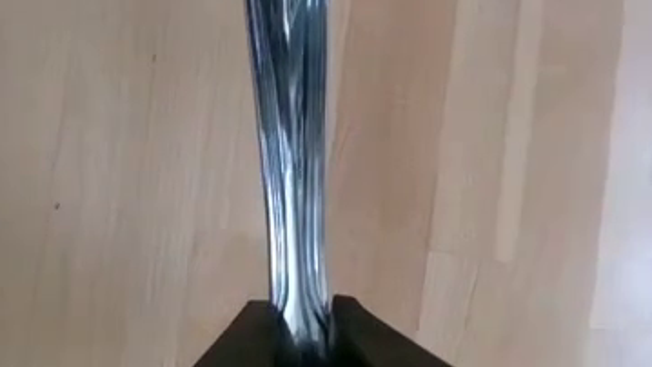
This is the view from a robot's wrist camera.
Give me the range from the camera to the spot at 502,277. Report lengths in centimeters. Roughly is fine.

~25 centimeters

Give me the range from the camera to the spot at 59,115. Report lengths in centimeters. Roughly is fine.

~17 centimeters

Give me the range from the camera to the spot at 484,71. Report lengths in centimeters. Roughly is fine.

~26 centimeters

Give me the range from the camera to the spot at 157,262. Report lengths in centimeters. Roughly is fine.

~18 centimeters

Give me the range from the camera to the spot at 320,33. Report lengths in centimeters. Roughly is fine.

~12 centimeters

